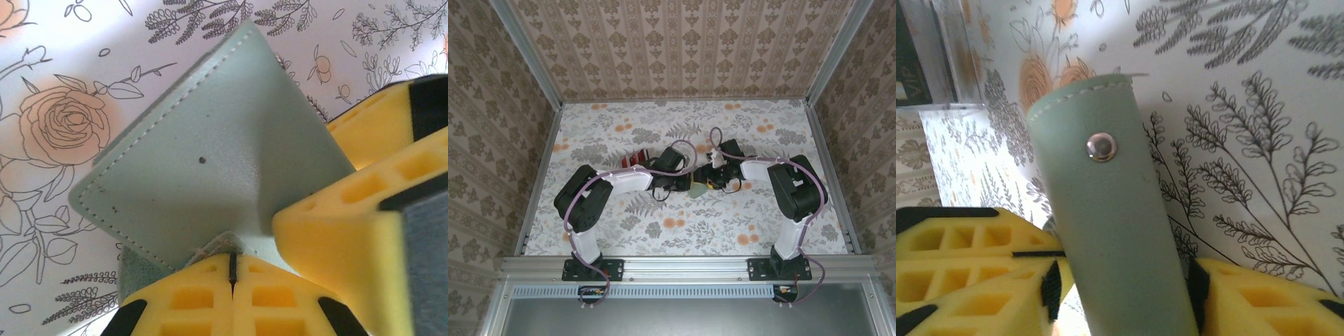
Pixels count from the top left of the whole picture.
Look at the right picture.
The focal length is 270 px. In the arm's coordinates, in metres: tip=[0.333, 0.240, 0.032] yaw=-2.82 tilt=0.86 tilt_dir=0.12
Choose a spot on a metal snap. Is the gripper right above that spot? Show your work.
Metal snap: at (1101, 146)
Where the gripper would land: (1125, 271)
Error right in the picture ≈ 0.007 m, ignoring height (the point only appears left of the landing spot because of the viewpoint)
Error up in the picture ≈ 0.046 m
Picture right, in the arm's axes = (cos(yaw), sin(yaw)) = (cos(-2.82), sin(-2.82)) = (-0.949, -0.316)
Picture up, in the arm's axes = (-sin(yaw), cos(yaw)) = (0.316, -0.949)
Move = error right × picture right + error up × picture up = 0.007 × (-0.949, -0.316) + 0.046 × (0.316, -0.949) = (0.008, -0.046) m
Target = tip + move = (0.333, 0.240) + (0.008, -0.046) = (0.341, 0.194) m
Distance to move = √(0.008² + (-0.046)²) = 0.047 m
Lined up (within 0.02 m)? 0.047 ≥ 0.02, so no
